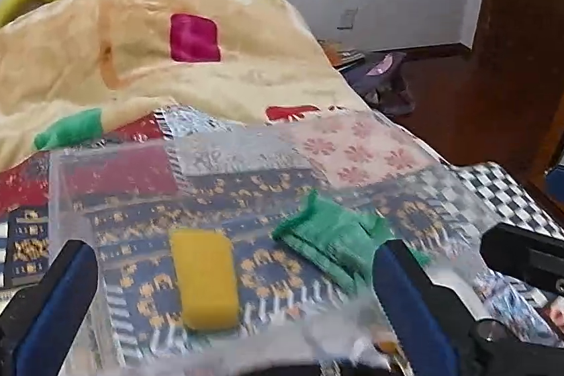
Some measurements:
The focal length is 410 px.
Input: quick one: does the yellow sponge seen at x=203, y=264 move right or left to get to the green cloth seen at x=342, y=240?
Output: right
Input: Is the yellow sponge seen at x=203, y=264 broader than 2 centimetres? (Y/N)
Output: Y
